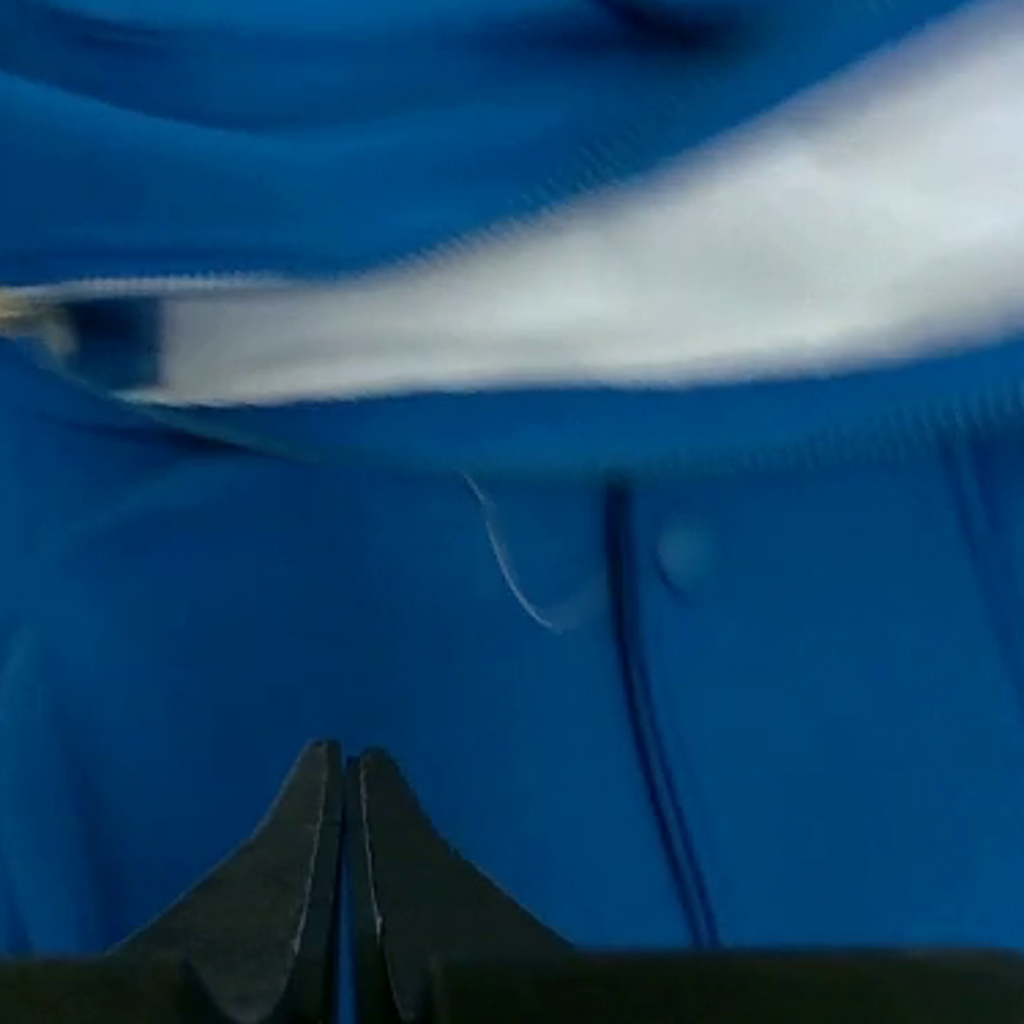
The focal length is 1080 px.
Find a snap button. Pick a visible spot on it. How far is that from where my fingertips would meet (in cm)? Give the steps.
Where the fingertips would meet: pixel (343, 768), depth: about 14.9 cm
Snap button: pixel (686, 550), depth: about 20.0 cm
Forward = object depth - fingertip depth = 20.0 - 14.9 = 5.1 cm
Right of the fingertips: about 6.3 cm
Down from the fingertips: about -3.3 cm
Total distance = sqrt(forward^2 + right^2 + down^2) = sqrt(5.1^2 + 6.3^2 + (-3.3)^2) = 8.8 cm
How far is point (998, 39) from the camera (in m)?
0.202
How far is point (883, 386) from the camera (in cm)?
19.2
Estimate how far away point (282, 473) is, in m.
0.199
